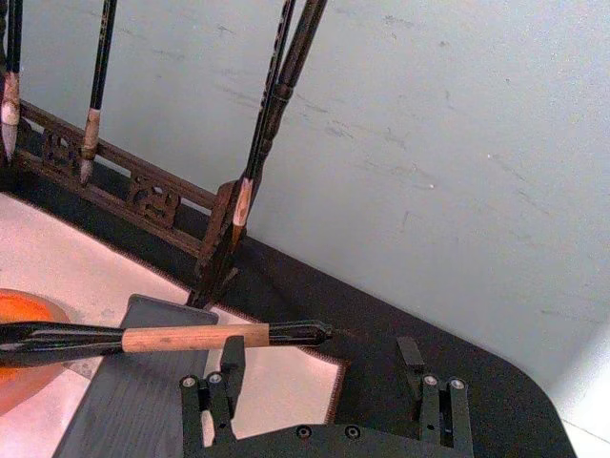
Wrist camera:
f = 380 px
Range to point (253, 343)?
21.1 cm
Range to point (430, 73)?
37.6 cm
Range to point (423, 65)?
37.5 cm
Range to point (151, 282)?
35.0 cm
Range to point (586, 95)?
34.7 cm
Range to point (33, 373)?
23.3 cm
